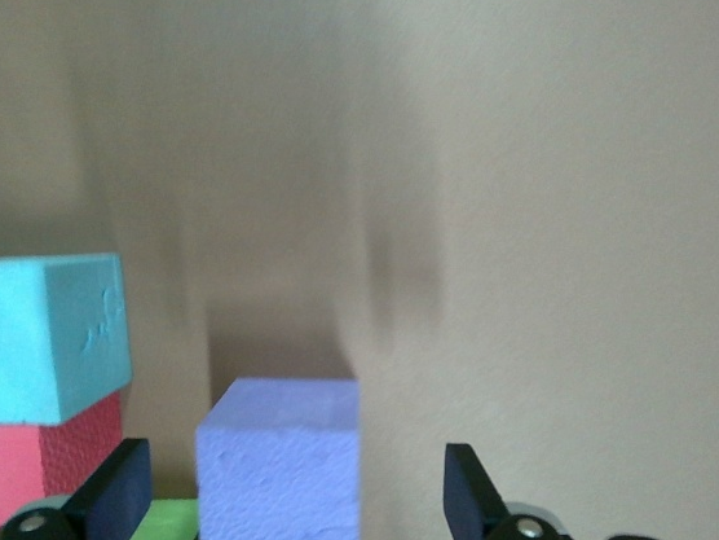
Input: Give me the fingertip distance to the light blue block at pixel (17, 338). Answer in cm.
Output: It measures 11.3 cm.
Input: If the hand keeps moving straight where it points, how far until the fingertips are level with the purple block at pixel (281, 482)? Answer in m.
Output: Roughly 0.013 m ahead of the tips.
